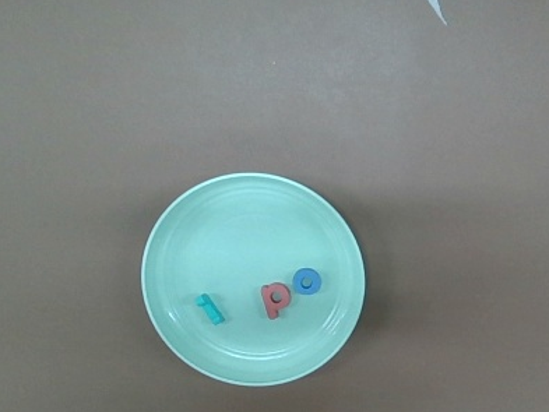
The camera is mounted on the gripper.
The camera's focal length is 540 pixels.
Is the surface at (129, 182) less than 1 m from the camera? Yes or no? Yes.
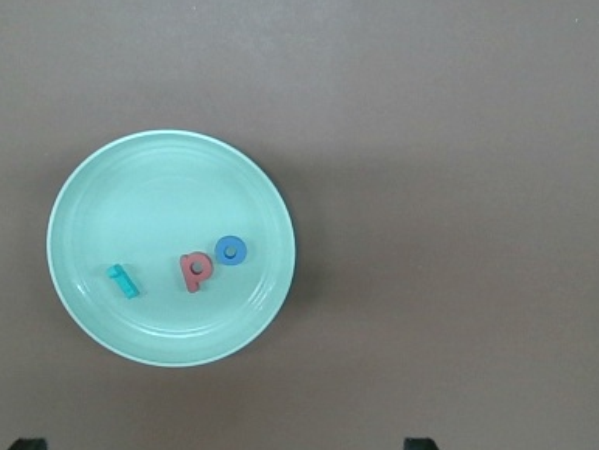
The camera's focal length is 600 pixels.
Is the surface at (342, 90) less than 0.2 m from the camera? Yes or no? No.
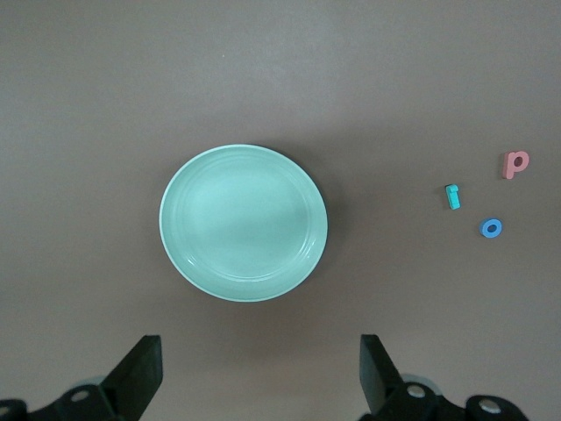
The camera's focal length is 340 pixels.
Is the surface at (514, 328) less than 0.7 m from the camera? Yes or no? Yes.
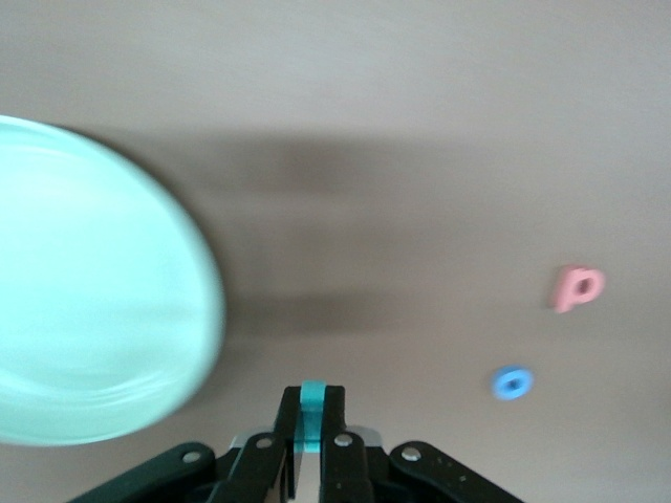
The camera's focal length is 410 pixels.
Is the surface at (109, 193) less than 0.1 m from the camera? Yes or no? No.
